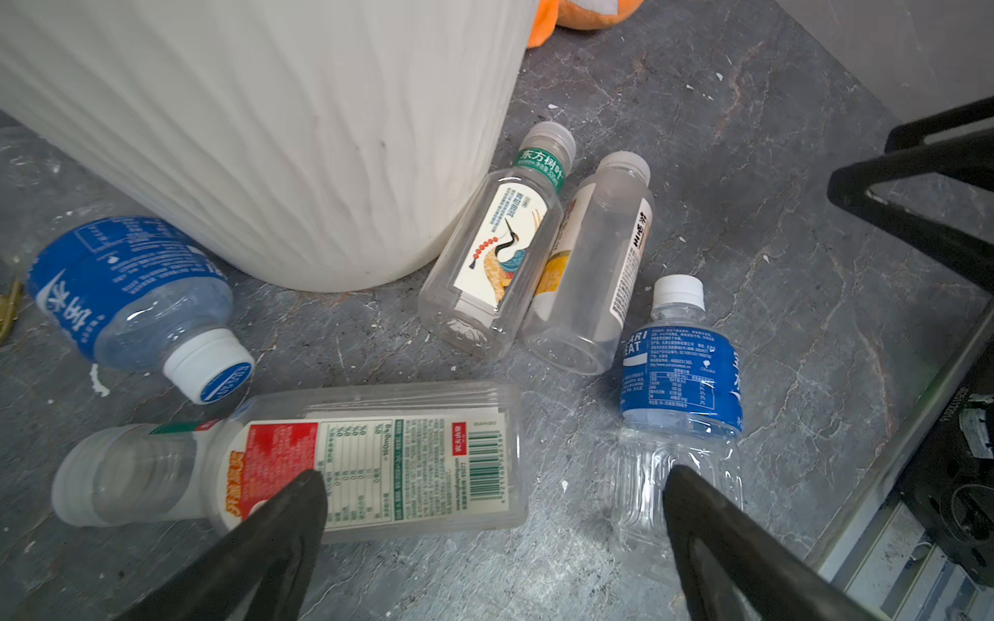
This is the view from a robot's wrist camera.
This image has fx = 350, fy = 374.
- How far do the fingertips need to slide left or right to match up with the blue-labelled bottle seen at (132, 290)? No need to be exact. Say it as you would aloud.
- Sixteen centimetres to the left
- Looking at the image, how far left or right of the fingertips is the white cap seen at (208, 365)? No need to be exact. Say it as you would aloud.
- Fourteen centimetres to the left
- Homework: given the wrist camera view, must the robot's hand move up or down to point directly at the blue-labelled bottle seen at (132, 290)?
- Up
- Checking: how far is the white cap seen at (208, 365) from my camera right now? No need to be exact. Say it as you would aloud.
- Seventeen centimetres
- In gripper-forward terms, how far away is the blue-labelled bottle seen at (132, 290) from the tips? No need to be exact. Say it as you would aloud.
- Eight centimetres
